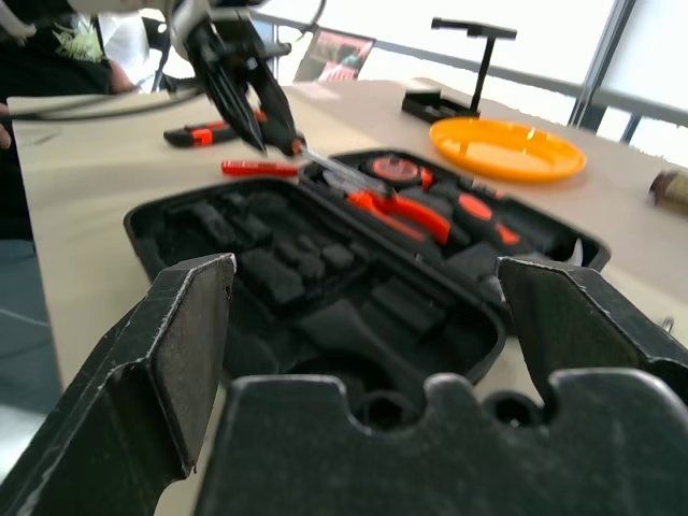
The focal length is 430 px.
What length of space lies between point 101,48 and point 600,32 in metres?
1.13

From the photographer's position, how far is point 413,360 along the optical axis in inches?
9.06

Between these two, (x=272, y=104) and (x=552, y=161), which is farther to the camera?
(x=552, y=161)

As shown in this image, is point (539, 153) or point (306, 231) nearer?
point (306, 231)

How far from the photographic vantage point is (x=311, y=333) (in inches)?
8.84

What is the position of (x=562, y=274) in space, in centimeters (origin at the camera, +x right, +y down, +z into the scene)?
(4.0, 0.4, 7.7)

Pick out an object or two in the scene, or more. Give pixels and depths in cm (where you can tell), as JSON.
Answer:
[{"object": "utility knife", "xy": [199, 134], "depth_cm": 48.8}, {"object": "small all-orange screwdriver", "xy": [260, 169]}]

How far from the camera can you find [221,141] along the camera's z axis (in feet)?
1.69

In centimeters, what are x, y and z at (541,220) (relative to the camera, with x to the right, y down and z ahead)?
(16.5, -2.6, 35.2)

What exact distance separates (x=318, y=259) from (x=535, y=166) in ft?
1.22

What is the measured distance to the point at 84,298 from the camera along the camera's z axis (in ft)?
0.87

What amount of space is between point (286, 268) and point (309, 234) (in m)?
0.05

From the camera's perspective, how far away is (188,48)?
305 millimetres

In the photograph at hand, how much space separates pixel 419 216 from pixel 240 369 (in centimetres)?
19.7

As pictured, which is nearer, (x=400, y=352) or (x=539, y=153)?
(x=400, y=352)

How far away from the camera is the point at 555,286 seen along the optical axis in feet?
0.26

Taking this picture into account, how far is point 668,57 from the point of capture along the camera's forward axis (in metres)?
0.78

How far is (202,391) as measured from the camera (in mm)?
76
